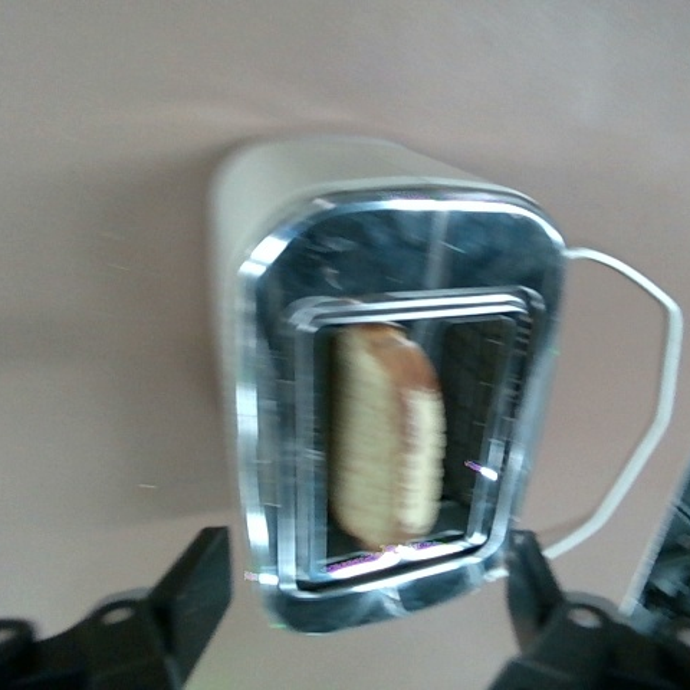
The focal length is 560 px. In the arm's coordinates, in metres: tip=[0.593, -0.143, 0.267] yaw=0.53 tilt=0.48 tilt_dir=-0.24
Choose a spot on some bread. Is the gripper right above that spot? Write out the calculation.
Bread: pixel (388, 413)
Where the gripper would land: (308, 401)
Gap right in the image ≈ 0.027 m
Gap up in the image ≈ 0.004 m
Image right, in the arm's axes = (cos(yaw), sin(yaw)) = (cos(0.53), sin(0.53)) = (0.863, 0.506)
Image up, in the arm's axes = (-sin(yaw), cos(yaw)) = (-0.506, 0.863)
Move = gap right × image right + gap up × image up = 0.027 × (0.863, 0.506) + 0.004 × (-0.506, 0.863) = (0.021, 0.017) m
Goal = tip + move = (0.593, -0.143) + (0.021, 0.017) = (0.614, -0.126) m
Length of the move = √(0.021² + 0.017²) = 0.027 m
Lined up (within 0.02 m)? 0.027 ≥ 0.02, so no
